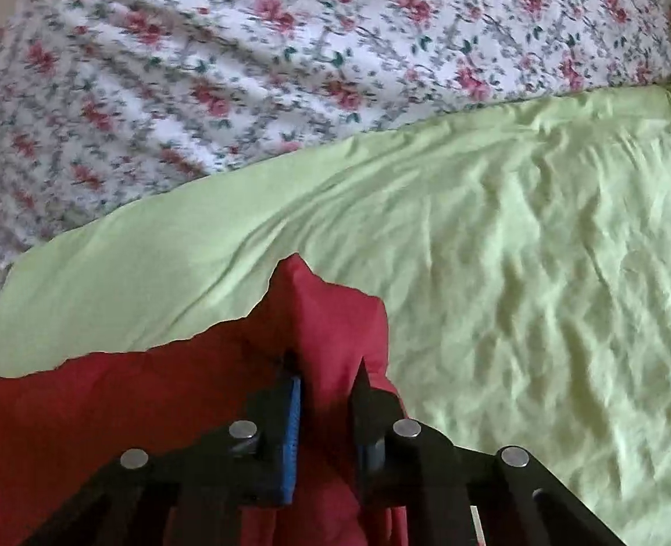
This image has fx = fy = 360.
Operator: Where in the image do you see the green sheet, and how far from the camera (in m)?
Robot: (545,275), 0.24 meters
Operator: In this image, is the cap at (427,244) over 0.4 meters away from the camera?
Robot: I can't see the cap here.
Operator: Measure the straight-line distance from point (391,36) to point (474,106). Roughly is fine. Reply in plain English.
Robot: In the real scene, point (391,36) and point (474,106) are separated by 0.12 meters, point to point.
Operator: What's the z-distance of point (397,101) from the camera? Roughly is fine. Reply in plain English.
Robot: Point (397,101) sits 0.36 meters from the camera.
